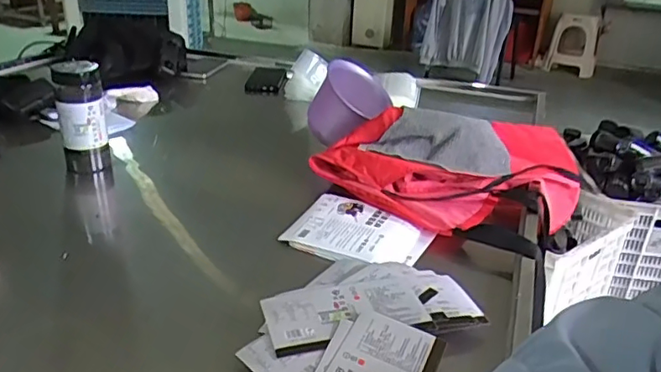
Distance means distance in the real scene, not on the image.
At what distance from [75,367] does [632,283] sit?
1699 millimetres

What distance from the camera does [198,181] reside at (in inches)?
51.53

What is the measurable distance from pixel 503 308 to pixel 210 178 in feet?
2.665

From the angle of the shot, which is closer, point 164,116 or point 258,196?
point 164,116

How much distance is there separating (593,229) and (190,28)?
2.036m

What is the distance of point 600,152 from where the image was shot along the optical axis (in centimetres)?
188.3

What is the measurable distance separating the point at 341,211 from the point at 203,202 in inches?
26.45

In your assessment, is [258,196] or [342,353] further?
[258,196]

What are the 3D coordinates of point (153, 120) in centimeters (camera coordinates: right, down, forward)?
(-36.6, -13.6, 116.5)

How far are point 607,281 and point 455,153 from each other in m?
1.102

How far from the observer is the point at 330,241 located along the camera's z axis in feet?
2.225

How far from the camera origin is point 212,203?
4.450 ft

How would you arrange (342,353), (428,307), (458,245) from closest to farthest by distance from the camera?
(342,353)
(428,307)
(458,245)

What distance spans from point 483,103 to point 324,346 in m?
0.853

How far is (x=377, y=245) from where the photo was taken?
2.187 ft

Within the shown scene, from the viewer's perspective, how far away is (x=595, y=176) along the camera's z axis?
1788 millimetres

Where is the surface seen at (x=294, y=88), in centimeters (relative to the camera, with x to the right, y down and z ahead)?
(-7.7, -20.5, 118.9)

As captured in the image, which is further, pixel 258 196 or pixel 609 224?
pixel 609 224

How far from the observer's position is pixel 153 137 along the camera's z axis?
1.217 m

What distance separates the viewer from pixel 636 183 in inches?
66.74

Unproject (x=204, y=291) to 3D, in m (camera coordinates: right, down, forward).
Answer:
(-0.255, 0.212, 1.141)

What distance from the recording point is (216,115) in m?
1.327

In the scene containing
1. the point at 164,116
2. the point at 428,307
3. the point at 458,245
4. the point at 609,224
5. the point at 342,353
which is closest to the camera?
the point at 342,353
